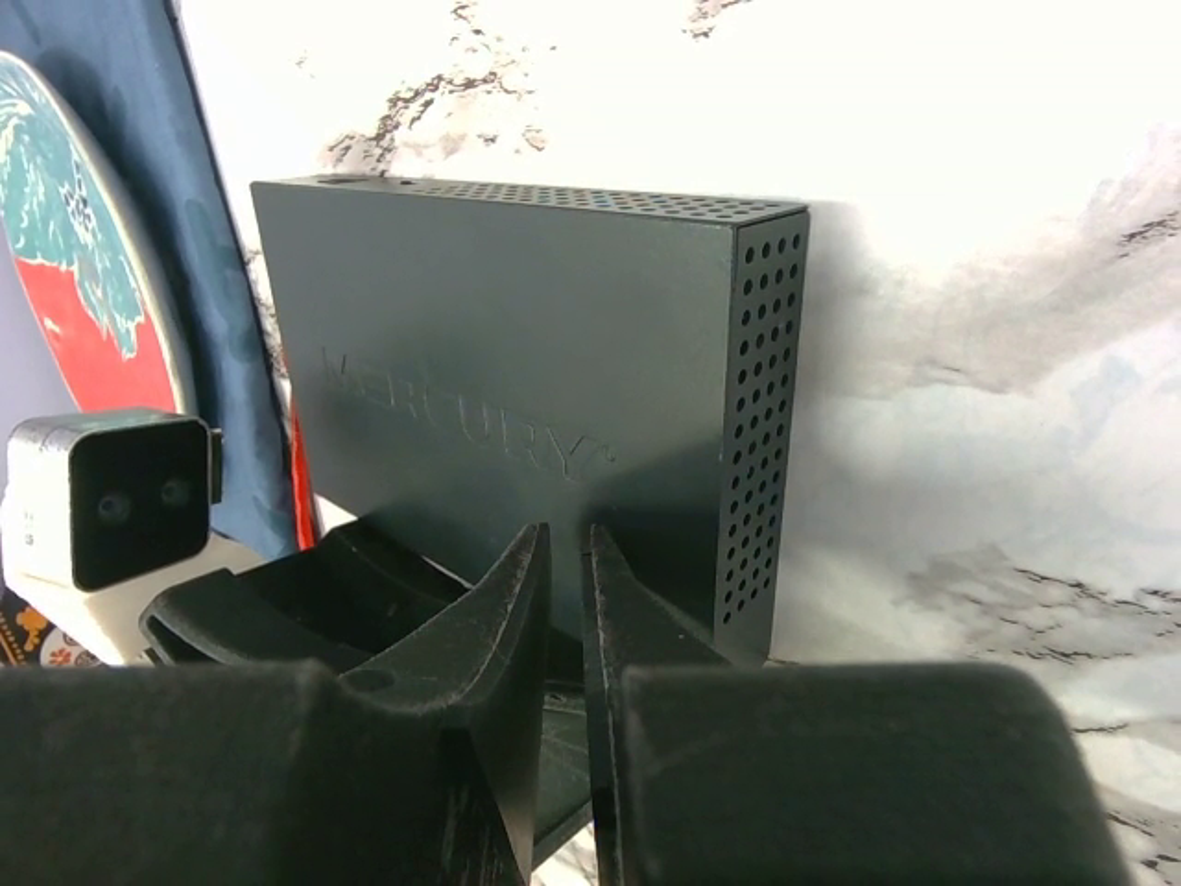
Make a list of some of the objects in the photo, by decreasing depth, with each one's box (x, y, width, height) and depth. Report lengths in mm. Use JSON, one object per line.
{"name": "round decorated plate", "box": [0, 52, 196, 360], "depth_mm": 376}
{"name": "blue cloth", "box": [0, 0, 297, 557], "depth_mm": 268}
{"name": "dark gray metal box", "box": [255, 177, 553, 478], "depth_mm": 160}

